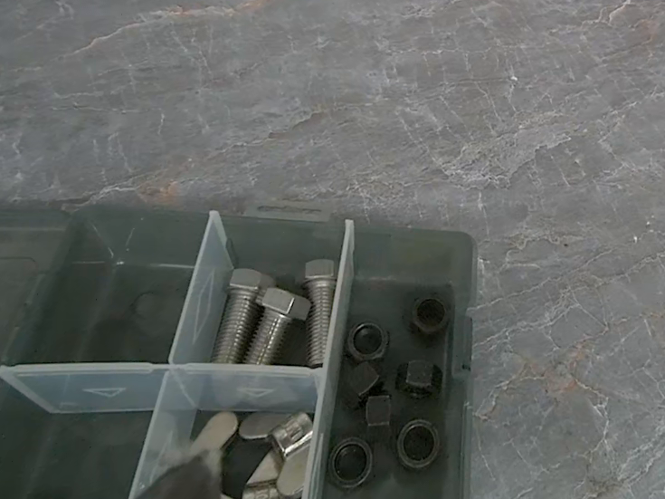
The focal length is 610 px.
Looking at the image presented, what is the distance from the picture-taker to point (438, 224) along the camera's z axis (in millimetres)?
377

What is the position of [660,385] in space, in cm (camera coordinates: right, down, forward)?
(18.3, 7.4, 31.9)

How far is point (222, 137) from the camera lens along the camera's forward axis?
1.377 ft

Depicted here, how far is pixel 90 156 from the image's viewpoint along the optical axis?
419mm

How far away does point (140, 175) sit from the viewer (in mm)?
410

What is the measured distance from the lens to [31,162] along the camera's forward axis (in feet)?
1.378

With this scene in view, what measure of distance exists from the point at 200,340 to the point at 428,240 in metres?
0.116

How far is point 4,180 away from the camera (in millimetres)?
415

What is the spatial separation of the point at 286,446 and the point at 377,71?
0.813 ft

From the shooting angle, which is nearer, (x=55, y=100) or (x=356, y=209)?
(x=356, y=209)

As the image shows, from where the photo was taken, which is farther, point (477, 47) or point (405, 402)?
point (477, 47)

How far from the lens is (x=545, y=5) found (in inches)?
18.19

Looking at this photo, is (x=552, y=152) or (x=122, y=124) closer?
(x=552, y=152)

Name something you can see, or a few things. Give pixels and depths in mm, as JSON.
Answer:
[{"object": "dividers", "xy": [103, 391], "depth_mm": 315}, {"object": "wing nut", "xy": [261, 498], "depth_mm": 301}]

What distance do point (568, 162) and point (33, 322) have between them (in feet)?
0.998

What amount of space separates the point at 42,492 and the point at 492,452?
0.202 m

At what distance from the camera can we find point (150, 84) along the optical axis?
0.444m

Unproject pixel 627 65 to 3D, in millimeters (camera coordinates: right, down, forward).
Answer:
(231, -134, 428)
